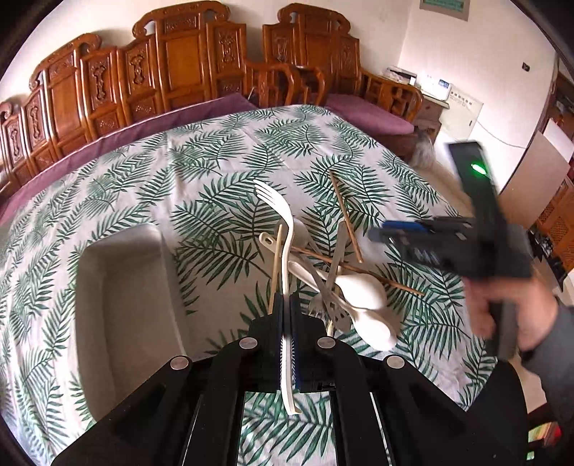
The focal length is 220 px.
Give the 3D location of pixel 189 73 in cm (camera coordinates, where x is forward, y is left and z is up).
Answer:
(84.3, 49.9, 83.4)

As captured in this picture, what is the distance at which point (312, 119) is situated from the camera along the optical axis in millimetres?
573

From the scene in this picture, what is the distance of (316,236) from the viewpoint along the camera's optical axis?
0.962 ft

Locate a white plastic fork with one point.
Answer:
[289, 224]

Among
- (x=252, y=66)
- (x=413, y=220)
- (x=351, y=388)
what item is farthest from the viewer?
(x=252, y=66)

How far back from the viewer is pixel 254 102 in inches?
37.27

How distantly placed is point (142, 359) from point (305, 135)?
1.708 ft

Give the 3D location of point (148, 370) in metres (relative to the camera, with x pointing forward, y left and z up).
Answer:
(0.160, 0.141, -0.137)

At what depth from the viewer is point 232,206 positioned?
1.035 ft

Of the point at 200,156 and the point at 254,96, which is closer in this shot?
the point at 200,156

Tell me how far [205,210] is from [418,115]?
51.70 inches

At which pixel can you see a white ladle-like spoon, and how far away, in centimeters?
(362,286), 22.3 centimeters

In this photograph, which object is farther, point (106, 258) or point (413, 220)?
point (413, 220)

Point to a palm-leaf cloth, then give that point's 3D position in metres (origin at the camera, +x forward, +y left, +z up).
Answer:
(214, 161), at (0.393, 0.137, 0.137)

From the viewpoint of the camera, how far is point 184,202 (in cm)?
31.4

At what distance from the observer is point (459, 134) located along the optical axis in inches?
45.92

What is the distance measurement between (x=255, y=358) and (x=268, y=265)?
188mm

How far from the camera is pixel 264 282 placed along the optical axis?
244 millimetres

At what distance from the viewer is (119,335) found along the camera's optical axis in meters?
0.18

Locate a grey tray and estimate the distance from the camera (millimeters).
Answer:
(121, 286), 212 millimeters

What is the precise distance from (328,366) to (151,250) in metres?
0.25
